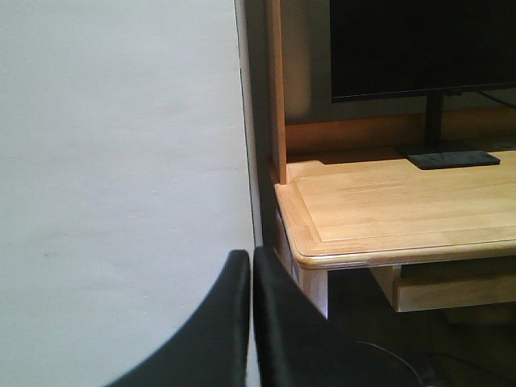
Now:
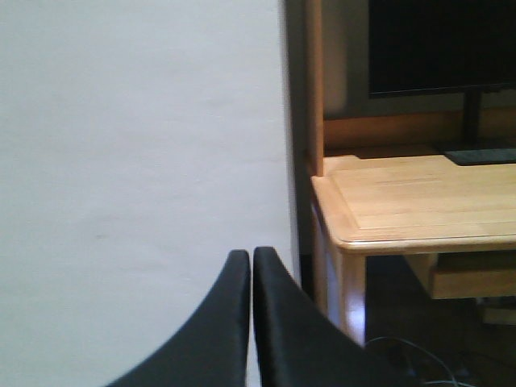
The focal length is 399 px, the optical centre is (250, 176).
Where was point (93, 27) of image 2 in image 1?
[35, 28]
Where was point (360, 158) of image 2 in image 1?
[325, 163]
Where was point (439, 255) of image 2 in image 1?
[402, 266]
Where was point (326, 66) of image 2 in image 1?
[288, 69]
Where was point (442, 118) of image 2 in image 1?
[405, 122]
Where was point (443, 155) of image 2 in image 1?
[406, 159]
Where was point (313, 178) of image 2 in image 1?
[276, 186]
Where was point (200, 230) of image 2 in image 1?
[159, 243]
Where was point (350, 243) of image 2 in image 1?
[311, 258]
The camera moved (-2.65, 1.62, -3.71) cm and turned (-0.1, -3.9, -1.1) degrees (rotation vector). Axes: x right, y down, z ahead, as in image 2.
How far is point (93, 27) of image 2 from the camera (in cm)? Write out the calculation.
In image 1: (35, 28)
Lens distortion: small
Without the rotation = (35, 28) rotated by (0.1, 3.9, 1.1) degrees = (71, 28)
Parallax in x = 71 - 93 = -22 px
Pixels from centre = 71 - 250 = -179 px
Depth = (focal length · move right - pixels from centre · move ahead) / parallax = (399 · (-2.65) - (-179) · (-3.71)) / (-22) = (-1057.35 - 664.09) / (-22) = -1721.44 / (-22) = 78.2 cm
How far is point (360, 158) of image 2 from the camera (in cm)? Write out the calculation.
In image 1: (325, 163)
Lens distortion: small
Without the rotation = (325, 163) rotated by (0.1, 3.9, 1.1) degrees = (354, 164)
Parallax in x = 354 - 360 = -6 px, too small to triangulate
Estimated depth ≈ 98.2 cm
